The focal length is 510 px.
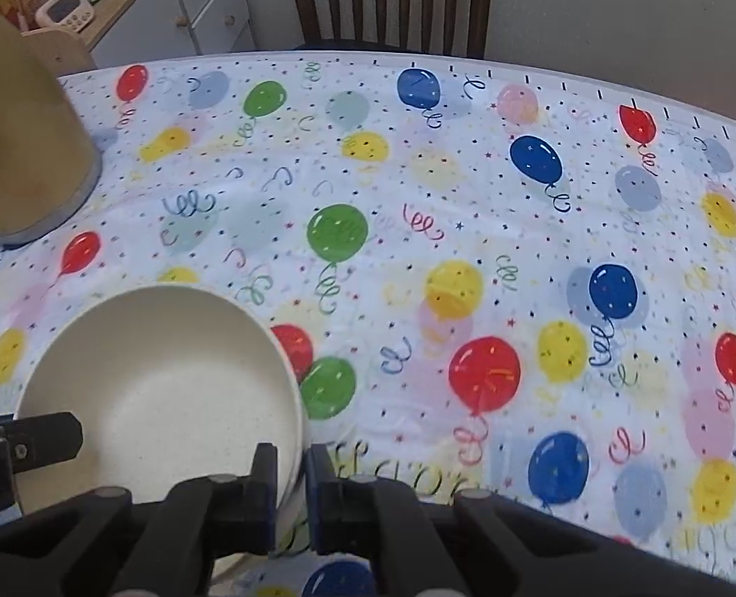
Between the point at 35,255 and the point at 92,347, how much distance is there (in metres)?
0.271

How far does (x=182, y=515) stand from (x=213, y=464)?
0.323 feet

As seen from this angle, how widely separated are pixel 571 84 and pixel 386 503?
496mm

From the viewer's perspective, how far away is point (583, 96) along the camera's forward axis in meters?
0.450

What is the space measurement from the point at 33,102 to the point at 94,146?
9.7 cm

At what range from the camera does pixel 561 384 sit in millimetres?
309

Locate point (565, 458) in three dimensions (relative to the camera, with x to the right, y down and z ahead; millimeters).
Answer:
(120, 92, 283)

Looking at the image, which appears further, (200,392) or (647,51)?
(647,51)

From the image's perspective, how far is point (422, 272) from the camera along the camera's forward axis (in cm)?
35.6

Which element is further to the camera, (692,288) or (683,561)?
(692,288)

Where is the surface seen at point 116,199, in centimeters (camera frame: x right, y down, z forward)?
(-21.4, -8.9, 40.6)

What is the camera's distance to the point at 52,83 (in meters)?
0.350

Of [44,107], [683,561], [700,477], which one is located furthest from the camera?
[44,107]

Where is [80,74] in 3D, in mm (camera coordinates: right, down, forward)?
(-344, -288, 530)

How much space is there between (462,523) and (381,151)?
0.369m

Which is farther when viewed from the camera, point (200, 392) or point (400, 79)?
point (400, 79)

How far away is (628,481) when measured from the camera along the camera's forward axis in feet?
0.896

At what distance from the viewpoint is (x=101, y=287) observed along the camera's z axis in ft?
1.172

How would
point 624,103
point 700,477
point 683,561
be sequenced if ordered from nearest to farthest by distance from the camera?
point 683,561, point 700,477, point 624,103

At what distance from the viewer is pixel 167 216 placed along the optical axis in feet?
1.272

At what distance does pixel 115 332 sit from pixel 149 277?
204 mm

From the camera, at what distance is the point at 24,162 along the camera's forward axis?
34.3cm

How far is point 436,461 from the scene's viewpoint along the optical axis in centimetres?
28.6
